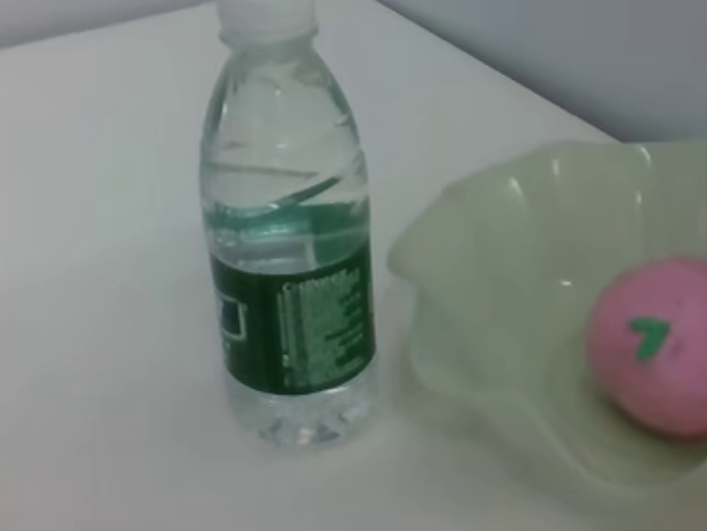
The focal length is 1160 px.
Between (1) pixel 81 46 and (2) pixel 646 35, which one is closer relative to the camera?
(2) pixel 646 35

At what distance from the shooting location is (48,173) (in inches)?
25.66

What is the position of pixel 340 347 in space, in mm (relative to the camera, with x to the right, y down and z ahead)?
(-5, 30, 425)

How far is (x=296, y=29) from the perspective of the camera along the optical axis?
14.50 inches

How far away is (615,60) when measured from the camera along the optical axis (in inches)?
25.40

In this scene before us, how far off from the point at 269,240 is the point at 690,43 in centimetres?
29.7

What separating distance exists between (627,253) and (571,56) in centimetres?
19.8

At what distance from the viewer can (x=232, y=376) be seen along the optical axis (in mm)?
444

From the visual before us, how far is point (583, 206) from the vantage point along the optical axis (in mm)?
516

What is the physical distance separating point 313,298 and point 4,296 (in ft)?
0.674

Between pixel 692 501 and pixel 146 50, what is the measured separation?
52.2 centimetres

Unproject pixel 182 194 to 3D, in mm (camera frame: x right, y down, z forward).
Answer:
(-92, -38, 622)

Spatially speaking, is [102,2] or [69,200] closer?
[69,200]

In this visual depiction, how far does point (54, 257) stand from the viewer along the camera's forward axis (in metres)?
0.575

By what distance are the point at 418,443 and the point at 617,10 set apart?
11.84 inches

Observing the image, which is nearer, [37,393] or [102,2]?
[37,393]

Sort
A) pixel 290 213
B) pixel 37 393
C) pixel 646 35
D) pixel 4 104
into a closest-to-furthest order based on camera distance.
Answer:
pixel 290 213, pixel 37 393, pixel 646 35, pixel 4 104

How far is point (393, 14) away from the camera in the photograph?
0.826 metres

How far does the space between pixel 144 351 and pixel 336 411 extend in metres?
0.108

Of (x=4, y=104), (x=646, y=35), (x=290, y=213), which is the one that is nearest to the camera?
(x=290, y=213)

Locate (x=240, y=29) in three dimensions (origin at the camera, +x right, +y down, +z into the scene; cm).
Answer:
(-3.6, -7.5, 36.7)

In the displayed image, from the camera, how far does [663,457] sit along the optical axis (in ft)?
1.414

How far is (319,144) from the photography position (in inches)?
15.35
